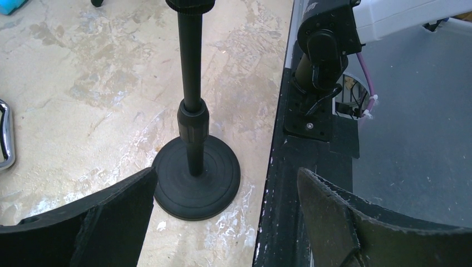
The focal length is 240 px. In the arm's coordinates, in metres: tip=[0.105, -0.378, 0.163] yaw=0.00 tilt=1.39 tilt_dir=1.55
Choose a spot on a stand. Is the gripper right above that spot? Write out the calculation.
Stand: pixel (195, 163)
Spot straight below the gripper: (219, 224)
Error right in the image ≈ -0.029 m
Error up in the image ≈ 0.050 m
Image right, in the arm's axes = (cos(yaw), sin(yaw)) = (cos(0.00), sin(0.00)) = (1.000, 0.000)
Image up, in the arm's axes = (-sin(yaw), cos(yaw)) = (0.000, 1.000)
Move = error right * image right + error up * image up = -0.029 * (1.000, 0.000) + 0.050 * (0.000, 1.000) = (-0.029, 0.050) m
Goal = tip + move = (0.105, -0.378) + (-0.029, 0.050) = (0.076, -0.328) m
Distance to move = sqrt((-0.029)^2 + 0.050^2) = 0.058 m
Lined up (within 0.02 m)? 0.058 >= 0.02, so no
